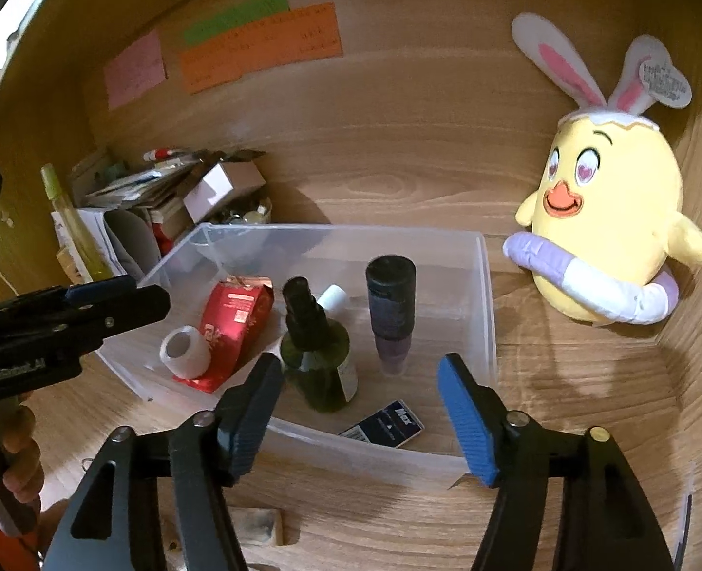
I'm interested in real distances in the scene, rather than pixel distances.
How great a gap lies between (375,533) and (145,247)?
1.162 feet

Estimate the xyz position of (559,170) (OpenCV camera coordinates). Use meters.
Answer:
(0.161, -0.089, 0.179)

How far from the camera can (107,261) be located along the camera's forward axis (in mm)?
289

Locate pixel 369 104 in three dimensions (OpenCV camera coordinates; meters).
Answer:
(0.018, -0.183, 0.266)

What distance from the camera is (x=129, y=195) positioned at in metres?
0.241

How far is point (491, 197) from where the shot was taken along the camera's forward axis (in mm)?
296

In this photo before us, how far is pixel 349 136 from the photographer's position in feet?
0.963

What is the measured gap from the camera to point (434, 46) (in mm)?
210

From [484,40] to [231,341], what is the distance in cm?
35.6

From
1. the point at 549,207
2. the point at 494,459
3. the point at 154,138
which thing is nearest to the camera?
the point at 494,459

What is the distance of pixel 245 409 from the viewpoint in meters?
0.079

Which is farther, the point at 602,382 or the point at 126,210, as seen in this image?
the point at 126,210

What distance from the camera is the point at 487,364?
0.121m

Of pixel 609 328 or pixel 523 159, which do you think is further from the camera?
pixel 523 159

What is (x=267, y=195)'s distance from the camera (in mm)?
357

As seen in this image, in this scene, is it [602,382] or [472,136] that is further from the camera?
[472,136]

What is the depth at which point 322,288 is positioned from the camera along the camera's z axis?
27.7 cm

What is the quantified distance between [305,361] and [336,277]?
0.374ft

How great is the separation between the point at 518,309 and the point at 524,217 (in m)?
0.107

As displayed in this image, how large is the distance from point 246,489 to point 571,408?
226 mm

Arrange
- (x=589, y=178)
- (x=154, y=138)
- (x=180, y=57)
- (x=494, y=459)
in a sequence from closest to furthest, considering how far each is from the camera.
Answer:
1. (x=494, y=459)
2. (x=589, y=178)
3. (x=180, y=57)
4. (x=154, y=138)

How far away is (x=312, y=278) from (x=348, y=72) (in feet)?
0.691

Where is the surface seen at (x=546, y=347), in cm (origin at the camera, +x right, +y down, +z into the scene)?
(15.6, 5.0, 20.1)
